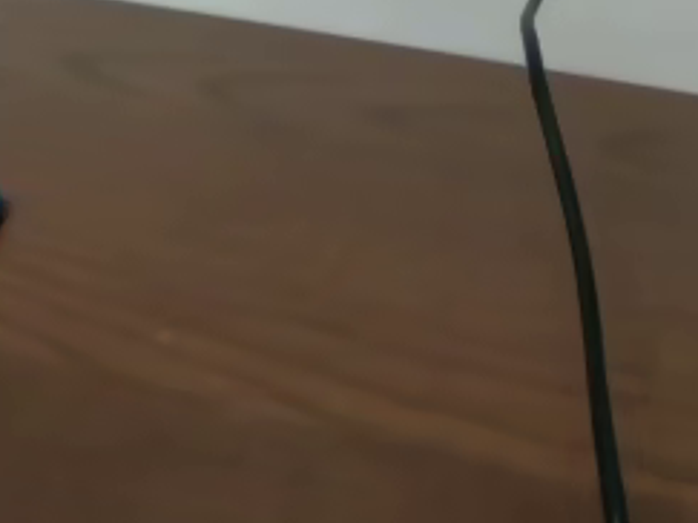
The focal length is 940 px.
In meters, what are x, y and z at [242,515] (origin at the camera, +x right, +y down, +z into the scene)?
(-0.033, 0.080, 0.307)

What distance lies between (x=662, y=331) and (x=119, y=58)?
369 mm

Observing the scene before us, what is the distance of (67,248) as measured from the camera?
42.0 cm

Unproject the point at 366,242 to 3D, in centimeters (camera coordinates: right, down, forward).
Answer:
(0.8, -0.9, 43.3)

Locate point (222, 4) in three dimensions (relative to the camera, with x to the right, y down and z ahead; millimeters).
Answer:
(-88, -180, 639)

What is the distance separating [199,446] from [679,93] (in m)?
0.403

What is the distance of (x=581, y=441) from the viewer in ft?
1.115

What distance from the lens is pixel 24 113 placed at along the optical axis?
1.700 feet

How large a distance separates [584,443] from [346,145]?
0.230 meters

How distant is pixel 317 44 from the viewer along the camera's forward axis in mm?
617

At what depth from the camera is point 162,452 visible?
32.7cm

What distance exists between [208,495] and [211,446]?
2.1 centimetres

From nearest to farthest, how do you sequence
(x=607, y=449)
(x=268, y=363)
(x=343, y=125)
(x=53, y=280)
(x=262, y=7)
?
(x=607, y=449), (x=268, y=363), (x=53, y=280), (x=343, y=125), (x=262, y=7)

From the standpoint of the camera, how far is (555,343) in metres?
0.382

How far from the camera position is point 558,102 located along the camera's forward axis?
0.562 m

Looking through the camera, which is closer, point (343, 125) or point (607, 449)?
point (607, 449)

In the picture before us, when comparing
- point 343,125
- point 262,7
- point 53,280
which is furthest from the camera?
point 262,7

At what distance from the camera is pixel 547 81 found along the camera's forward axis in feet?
1.875

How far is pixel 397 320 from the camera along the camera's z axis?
389 millimetres

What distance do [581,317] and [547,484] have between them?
9.4 centimetres

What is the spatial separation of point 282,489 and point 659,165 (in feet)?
0.985

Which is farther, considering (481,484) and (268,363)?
(268,363)
